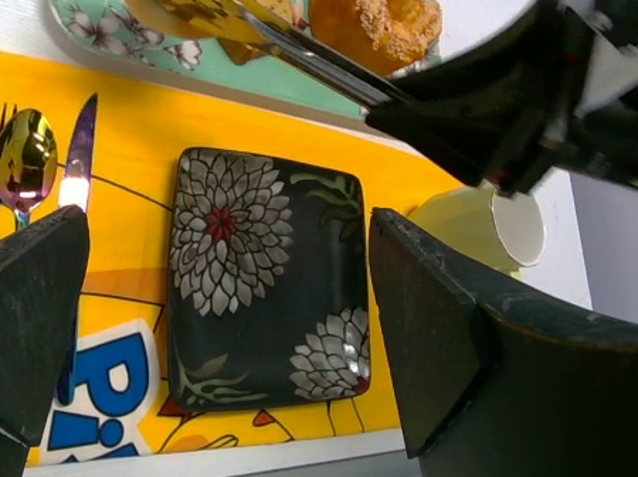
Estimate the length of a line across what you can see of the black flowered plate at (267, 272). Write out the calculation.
Physical span ≈ 19.3 cm
Edge pixels: (265, 157), (270, 406)
Span in the image = √((270 − 265)² + (406 − 157)²) = 249 px
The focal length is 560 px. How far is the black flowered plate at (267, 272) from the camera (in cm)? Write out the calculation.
Depth = focal length × physical span / span in the image = 560 × 19.3 / 249 = 43.4 cm
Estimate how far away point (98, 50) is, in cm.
42.1
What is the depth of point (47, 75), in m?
0.398
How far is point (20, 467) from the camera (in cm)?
10.6
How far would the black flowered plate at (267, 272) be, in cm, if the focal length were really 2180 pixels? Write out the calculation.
Depth = focal length × physical span / span in the image = 2180 × 19.3 / 249 = 169.0 cm
